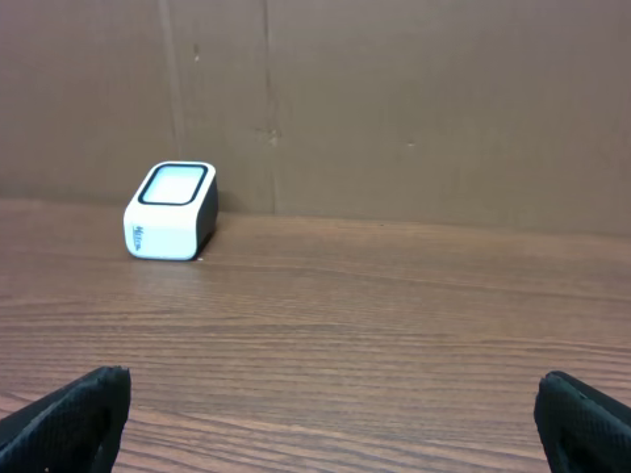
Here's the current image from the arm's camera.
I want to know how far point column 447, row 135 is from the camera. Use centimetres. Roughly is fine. Maybe 56 cm.
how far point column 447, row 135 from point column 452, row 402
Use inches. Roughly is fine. It's about 14 in.
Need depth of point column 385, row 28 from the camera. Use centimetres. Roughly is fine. Maybe 52 cm.
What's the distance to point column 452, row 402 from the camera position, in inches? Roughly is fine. The camera is 13 in from point column 452, row 402.
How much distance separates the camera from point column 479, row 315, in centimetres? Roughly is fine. 42 cm or so.
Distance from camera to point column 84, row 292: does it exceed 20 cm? Yes.
